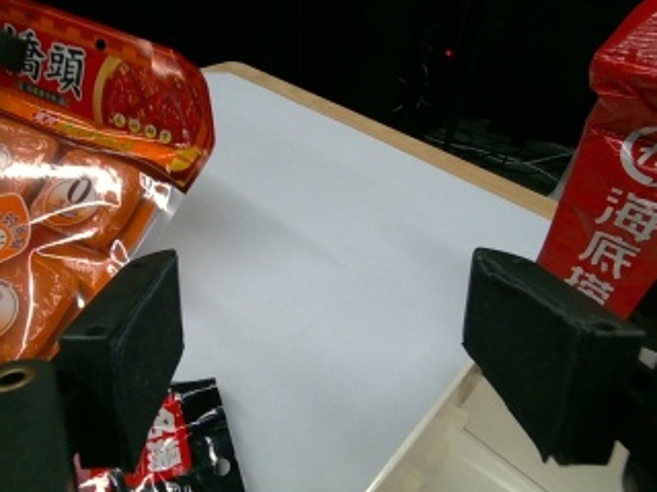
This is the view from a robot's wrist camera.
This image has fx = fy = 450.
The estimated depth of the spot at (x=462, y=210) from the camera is 43.0 centimetres.
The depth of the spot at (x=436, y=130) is 209.1 centimetres.
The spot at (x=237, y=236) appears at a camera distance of 36.2 centimetres.
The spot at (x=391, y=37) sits 161.3 centimetres from the camera.
